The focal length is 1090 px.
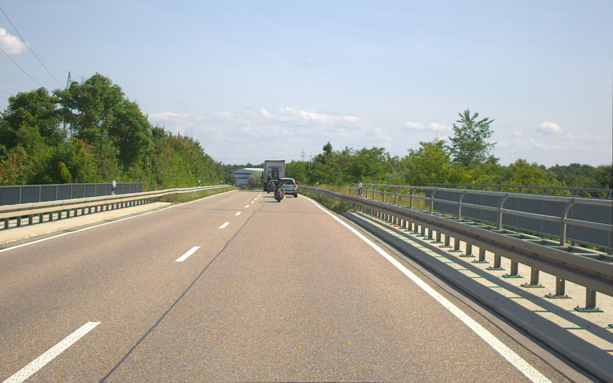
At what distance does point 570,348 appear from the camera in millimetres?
9351

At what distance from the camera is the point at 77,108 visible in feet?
225

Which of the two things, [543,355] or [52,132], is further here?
[52,132]

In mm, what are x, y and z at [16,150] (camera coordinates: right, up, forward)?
(-18851, 2384, 71495)

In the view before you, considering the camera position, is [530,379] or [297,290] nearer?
[530,379]

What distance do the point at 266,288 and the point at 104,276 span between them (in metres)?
2.80

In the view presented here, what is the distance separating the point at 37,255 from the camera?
1947 centimetres

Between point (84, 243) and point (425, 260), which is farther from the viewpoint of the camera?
point (84, 243)

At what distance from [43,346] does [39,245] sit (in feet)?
43.2

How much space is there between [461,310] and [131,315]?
3.62 m

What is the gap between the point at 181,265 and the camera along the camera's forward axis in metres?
17.9

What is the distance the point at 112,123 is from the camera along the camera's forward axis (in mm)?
70070

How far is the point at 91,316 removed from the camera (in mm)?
11593

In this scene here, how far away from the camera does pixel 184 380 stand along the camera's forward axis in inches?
318

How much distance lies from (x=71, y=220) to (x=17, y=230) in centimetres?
589

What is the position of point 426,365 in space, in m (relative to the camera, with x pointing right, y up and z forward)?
(0.96, -1.39, 8.60)

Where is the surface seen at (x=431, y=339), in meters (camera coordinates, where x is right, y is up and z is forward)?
(1.17, -1.39, 10.12)

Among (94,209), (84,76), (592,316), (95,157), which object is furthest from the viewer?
(84,76)

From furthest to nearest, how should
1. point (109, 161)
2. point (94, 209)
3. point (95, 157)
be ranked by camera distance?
point (109, 161) > point (95, 157) > point (94, 209)

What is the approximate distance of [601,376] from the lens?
8.14m

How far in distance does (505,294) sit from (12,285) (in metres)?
6.49

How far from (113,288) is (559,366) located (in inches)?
284

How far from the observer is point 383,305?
497 inches
